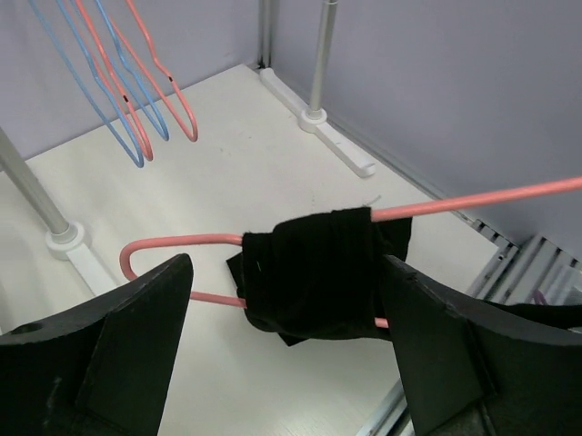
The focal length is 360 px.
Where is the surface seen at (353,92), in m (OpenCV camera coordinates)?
(0.135, -0.286, 0.782)

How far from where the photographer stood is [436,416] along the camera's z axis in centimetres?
9.7

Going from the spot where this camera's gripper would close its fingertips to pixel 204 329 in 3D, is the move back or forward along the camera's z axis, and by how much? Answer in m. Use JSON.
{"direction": "forward", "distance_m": 0.350}

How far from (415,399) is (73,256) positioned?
0.546 m

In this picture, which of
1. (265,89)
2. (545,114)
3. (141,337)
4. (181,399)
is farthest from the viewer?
(265,89)

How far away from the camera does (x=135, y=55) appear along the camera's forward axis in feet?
2.104

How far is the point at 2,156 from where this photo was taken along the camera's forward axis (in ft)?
1.275

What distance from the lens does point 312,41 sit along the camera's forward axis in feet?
2.567

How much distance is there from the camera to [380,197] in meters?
0.672

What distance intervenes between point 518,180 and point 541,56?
21.1 centimetres

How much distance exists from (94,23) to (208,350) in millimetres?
553

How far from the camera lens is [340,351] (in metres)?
0.501

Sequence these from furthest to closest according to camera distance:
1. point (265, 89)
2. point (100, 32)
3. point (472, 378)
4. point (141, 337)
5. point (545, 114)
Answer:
point (265, 89), point (100, 32), point (545, 114), point (141, 337), point (472, 378)

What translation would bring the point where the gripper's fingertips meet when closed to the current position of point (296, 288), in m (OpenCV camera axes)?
(0.004, 0.011, 0.011)

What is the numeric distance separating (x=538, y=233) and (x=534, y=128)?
0.692 ft

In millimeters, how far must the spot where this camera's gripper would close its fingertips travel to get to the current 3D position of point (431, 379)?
70

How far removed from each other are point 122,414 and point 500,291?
635mm

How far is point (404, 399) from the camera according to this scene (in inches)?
18.75

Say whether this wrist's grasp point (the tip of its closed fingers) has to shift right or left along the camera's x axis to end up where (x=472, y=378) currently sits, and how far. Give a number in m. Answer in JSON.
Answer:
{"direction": "right", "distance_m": 0.042}

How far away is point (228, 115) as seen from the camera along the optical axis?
0.759 m

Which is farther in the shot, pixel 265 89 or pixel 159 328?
pixel 265 89

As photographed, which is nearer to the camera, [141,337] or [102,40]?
[141,337]

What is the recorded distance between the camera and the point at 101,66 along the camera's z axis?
2.052ft

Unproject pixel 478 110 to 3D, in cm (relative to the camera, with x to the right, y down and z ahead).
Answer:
(32.4, -19.3, 61.1)

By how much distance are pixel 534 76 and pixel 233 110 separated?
1.804 ft

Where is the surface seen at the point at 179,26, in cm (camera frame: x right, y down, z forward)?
(-22.2, -38.4, 69.2)

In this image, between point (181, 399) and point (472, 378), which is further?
point (181, 399)
